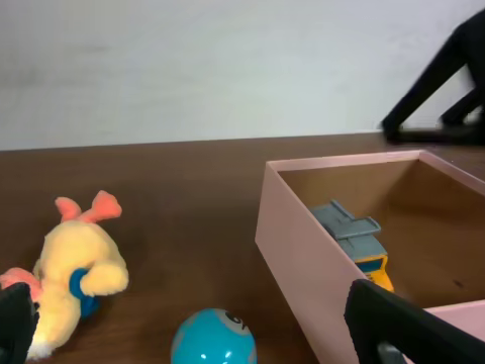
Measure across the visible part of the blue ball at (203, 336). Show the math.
Actual size: about 5.1 cm
Edges: (175, 336), (252, 336)
Size in pixels = 252 - 175 = 77 px
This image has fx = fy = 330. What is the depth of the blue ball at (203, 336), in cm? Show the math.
Distance = focal length * actual size / size in pixels = 330 * 5.1 / 77 = 21.9 cm
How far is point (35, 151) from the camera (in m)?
0.591
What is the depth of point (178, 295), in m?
0.310
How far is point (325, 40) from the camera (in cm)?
59.4
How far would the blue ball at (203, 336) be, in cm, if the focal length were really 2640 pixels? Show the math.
Distance = focal length * actual size / size in pixels = 2640 * 5.1 / 77 = 174.9 cm
